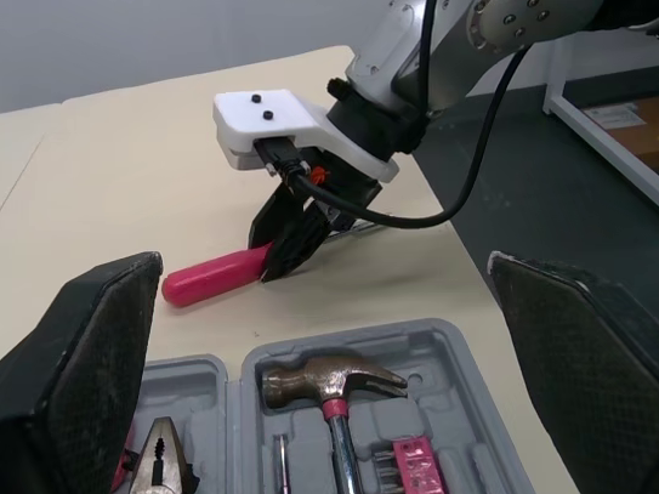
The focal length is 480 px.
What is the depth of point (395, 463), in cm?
21.2
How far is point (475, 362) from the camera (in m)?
0.238
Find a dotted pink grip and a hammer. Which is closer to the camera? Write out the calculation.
Dotted pink grip: pixel (191, 285), depth ≈ 31.4 cm
Hammer: pixel (325, 380), depth ≈ 24.5 cm
Depths: 24.5 < 31.4
Closer to the camera: hammer
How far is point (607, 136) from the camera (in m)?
1.441
